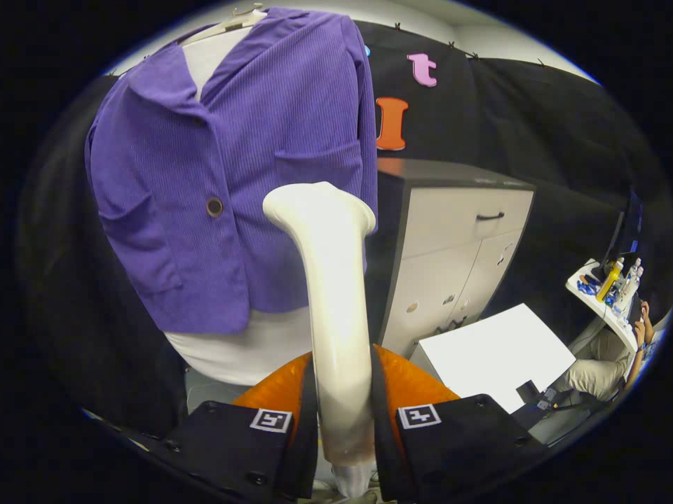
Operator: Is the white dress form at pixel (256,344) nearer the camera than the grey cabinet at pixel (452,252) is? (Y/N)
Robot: Y.
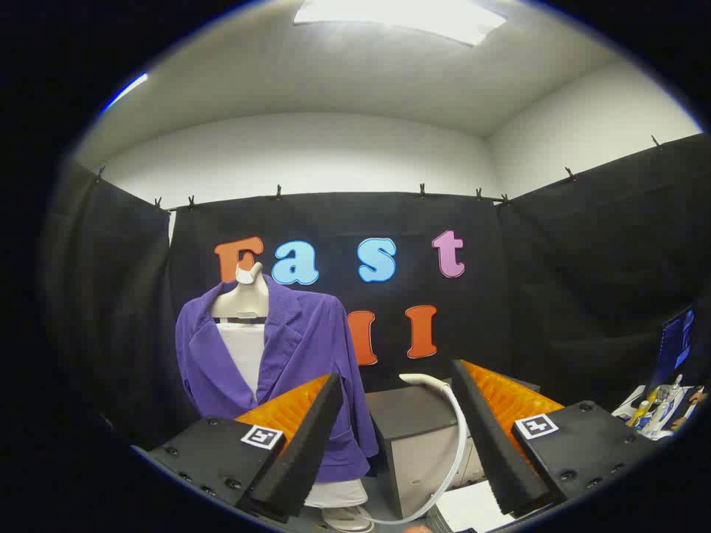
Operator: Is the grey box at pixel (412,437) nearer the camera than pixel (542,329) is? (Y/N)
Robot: Y.
